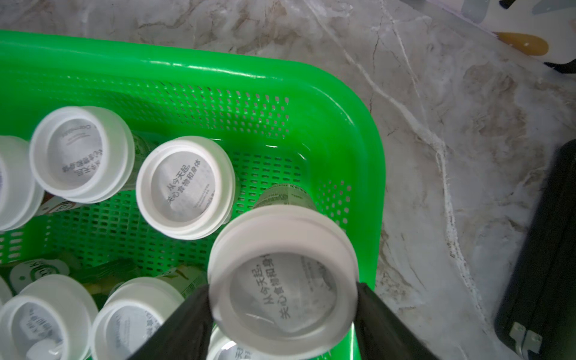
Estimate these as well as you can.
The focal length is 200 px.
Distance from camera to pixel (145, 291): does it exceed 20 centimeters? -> No.
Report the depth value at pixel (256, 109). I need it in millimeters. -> It's 165 millimeters away.
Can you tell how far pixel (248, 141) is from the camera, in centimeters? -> 22.1 centimeters from the camera.
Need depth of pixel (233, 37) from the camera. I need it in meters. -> Pixel (233, 37) sits about 0.230 meters away.
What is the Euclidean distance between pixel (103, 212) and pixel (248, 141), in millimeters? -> Close to 183 millimeters.
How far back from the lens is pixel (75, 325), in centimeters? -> About 14.8 centimeters.
